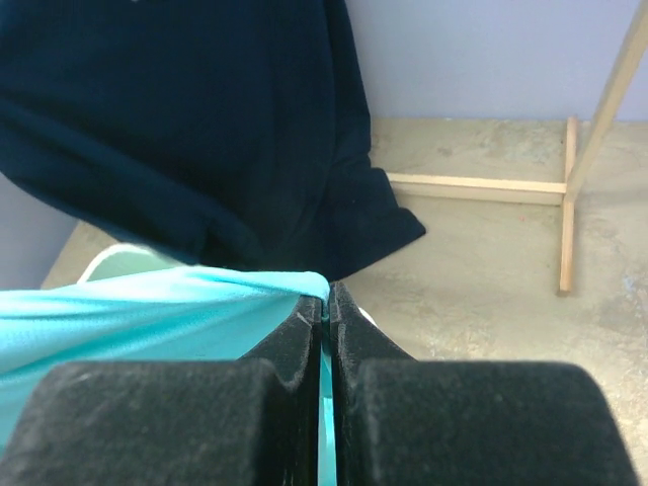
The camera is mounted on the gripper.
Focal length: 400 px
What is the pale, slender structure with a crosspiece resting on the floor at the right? Part of a wooden stand or rack
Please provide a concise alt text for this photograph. A black gripper holds turquoise fabric near a dark cloth and a wooden frame.
How far is the rack leg at (568, 223) from point (227, 194)? A rough figure will do. 17 inches
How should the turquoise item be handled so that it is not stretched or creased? Lift it gently without tugging
